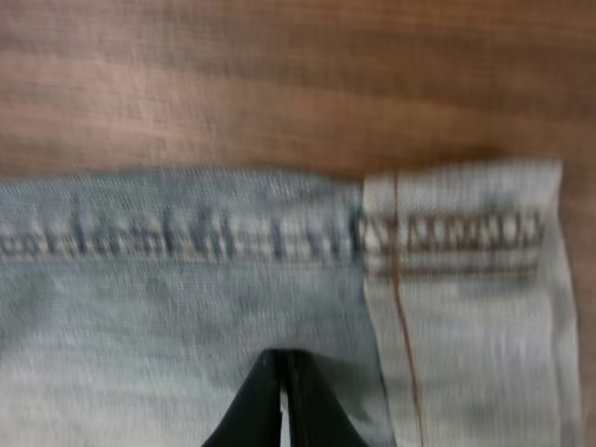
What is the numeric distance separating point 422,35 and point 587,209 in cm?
4.6

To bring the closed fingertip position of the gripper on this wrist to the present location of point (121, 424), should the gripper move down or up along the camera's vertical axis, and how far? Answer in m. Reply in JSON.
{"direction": "down", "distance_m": 0.023}

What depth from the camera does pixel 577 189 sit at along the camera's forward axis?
77mm

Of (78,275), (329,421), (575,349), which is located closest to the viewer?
(329,421)

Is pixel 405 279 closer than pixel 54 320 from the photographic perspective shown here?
Yes

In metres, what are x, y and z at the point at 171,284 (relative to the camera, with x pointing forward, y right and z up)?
(0.099, -0.031, -0.015)

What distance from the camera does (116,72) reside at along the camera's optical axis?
95 millimetres

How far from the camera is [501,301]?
0.083 m

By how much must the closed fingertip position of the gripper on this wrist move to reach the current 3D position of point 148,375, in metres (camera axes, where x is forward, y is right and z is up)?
(0.014, -0.039, -0.007)

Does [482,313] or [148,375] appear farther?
[148,375]

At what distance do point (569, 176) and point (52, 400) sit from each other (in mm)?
145

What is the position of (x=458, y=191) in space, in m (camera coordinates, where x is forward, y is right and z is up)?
(0.079, 0.032, 0.006)

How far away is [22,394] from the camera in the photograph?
120mm

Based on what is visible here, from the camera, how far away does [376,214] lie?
84mm

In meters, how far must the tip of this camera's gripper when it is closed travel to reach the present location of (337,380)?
0.011

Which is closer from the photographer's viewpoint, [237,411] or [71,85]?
[237,411]

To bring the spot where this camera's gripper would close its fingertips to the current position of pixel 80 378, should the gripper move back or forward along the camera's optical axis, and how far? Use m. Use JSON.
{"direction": "forward", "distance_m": 0.019}

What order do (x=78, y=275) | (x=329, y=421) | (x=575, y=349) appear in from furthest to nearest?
(x=78, y=275) → (x=575, y=349) → (x=329, y=421)

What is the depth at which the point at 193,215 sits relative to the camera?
0.094 metres

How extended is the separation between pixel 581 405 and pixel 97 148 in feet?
0.409

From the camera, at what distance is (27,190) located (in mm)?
104

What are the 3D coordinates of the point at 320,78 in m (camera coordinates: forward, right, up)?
(0.084, 0.005, 0.030)

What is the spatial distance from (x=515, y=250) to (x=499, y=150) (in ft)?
0.065

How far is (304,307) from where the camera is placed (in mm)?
93

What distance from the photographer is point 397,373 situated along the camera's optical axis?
3.62 inches

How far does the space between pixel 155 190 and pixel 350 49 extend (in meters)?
0.055

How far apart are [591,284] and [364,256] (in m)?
0.045
